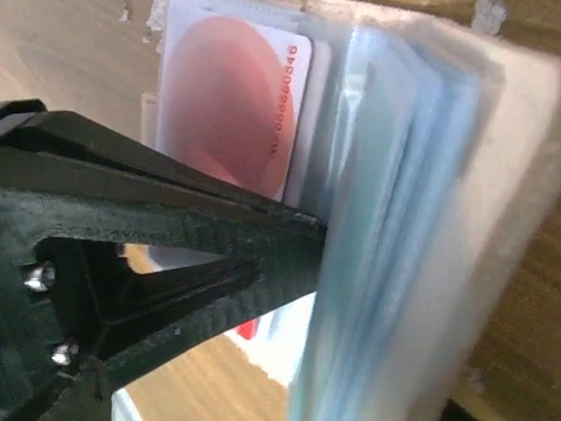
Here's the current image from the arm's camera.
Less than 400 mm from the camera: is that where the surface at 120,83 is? yep
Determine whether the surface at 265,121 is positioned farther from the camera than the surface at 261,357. nope
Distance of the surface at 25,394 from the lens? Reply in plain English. Looks like 112 mm.
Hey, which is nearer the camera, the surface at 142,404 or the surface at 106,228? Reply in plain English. That would be the surface at 106,228.
